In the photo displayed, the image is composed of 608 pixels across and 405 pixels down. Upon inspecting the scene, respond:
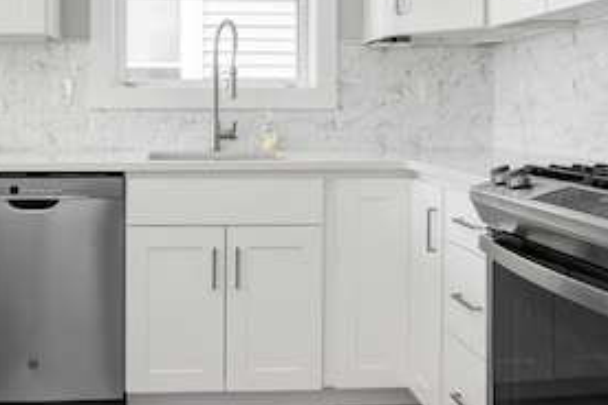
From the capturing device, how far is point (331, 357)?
268 centimetres

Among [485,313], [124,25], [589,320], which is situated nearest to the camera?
[589,320]

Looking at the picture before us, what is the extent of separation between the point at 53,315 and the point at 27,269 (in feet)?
0.61

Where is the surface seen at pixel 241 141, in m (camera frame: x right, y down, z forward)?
(-0.28, -0.27, 3.07)

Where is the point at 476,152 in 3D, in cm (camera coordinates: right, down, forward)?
(68, -21, 298)

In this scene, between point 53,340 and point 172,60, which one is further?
point 172,60

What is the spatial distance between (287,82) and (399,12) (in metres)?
0.63

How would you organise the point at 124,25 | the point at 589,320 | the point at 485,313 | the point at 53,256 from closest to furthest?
1. the point at 589,320
2. the point at 485,313
3. the point at 53,256
4. the point at 124,25

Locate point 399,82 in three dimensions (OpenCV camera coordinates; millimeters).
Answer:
(411, -541, 3172)

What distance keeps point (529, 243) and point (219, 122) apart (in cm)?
163

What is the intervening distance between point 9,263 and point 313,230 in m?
1.08

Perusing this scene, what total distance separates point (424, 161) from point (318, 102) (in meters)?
0.74

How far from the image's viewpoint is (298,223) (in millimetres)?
2582

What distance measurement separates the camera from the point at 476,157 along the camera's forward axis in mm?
2736

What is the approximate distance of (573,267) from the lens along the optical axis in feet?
4.91

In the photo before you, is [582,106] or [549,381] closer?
[549,381]

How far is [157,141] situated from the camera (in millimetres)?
3016

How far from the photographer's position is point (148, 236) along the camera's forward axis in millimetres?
2475

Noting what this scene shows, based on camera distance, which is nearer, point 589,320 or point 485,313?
point 589,320

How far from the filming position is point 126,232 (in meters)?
2.46

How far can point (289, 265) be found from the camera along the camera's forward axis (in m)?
2.60

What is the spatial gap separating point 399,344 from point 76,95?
1645mm

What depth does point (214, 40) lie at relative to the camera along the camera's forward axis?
9.91ft
